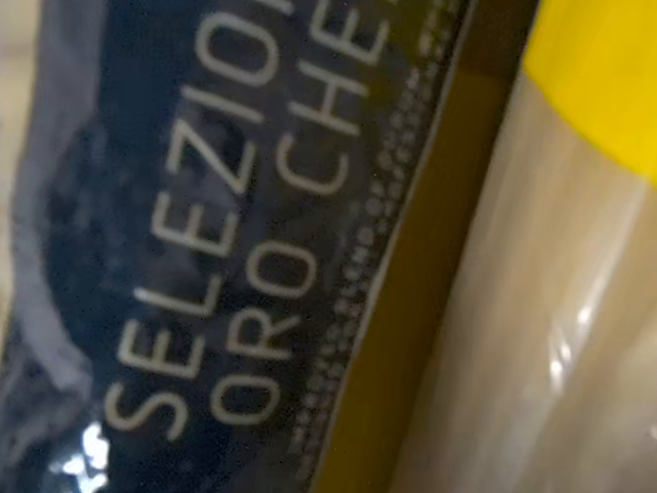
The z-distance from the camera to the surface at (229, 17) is 70 millimeters.
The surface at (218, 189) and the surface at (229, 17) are 15 millimeters apart.
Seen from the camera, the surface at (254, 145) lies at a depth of 72 millimeters.
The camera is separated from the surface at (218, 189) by 72 millimeters.
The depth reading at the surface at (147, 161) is 72 millimeters.
